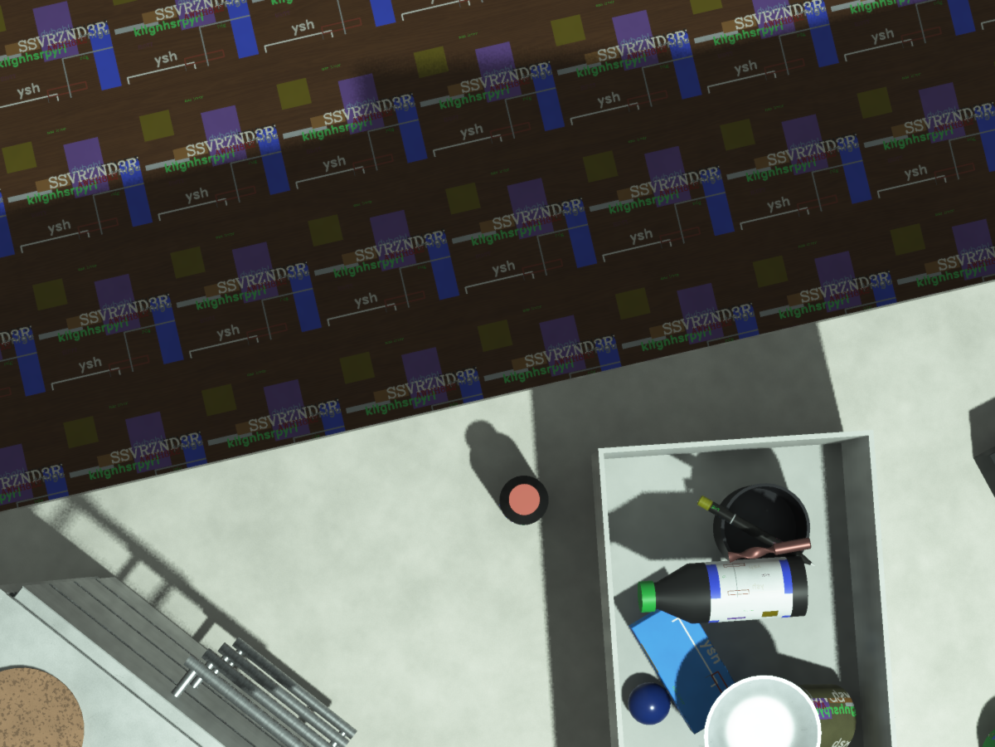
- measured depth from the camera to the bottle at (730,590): 2.69 metres
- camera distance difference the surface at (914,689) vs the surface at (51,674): 0.57 metres
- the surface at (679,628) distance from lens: 2.79 metres
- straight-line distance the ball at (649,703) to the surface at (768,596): 0.20 metres
